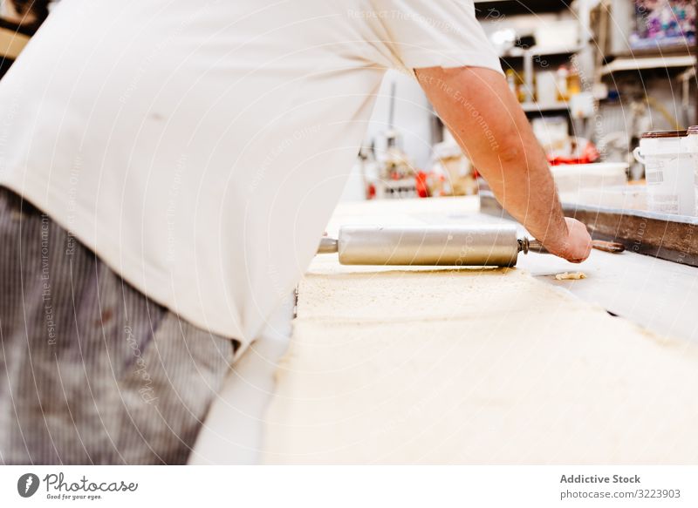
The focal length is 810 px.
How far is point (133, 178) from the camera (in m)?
0.895
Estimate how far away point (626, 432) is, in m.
0.859
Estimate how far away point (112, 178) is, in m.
0.891
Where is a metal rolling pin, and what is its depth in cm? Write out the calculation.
Position in the image: (435, 244)
Edges: (320, 244), (621, 247)
Apparent span = sqrt((621 - 320)^2 + (247 - 244)^2) = 301 px
Physical span: about 46.0 cm
Depth = focal length * physical span / apparent span = 810 * 46.0 / 301 = 123.8 cm
